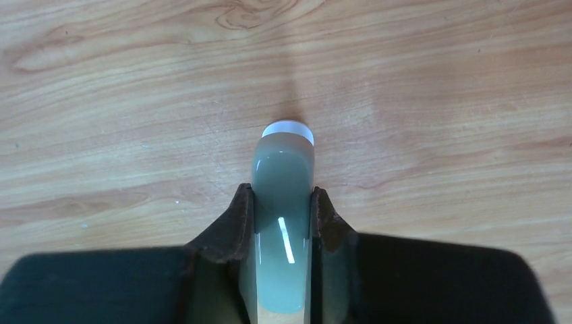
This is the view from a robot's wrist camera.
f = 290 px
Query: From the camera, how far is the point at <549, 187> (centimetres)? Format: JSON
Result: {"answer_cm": 17.6}
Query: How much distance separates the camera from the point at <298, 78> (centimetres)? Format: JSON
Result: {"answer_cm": 16.6}
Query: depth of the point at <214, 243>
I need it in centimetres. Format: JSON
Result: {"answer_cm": 7.9}
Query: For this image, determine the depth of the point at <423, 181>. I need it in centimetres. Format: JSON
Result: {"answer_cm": 17.8}
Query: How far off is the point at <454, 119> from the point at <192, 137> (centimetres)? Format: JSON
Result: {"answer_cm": 15.7}
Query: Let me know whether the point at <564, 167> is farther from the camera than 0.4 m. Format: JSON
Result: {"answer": false}
